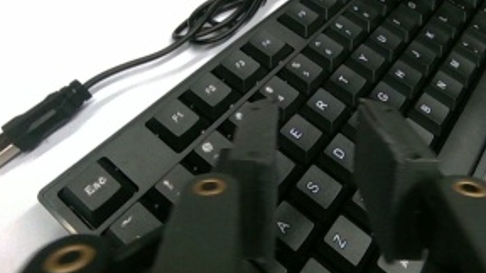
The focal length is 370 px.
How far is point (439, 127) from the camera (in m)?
0.17
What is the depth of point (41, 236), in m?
0.13
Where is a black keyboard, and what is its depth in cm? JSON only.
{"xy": [400, 34], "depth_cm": 19.6}
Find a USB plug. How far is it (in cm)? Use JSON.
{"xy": [31, 127], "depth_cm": 14.7}
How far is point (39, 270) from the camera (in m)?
0.05
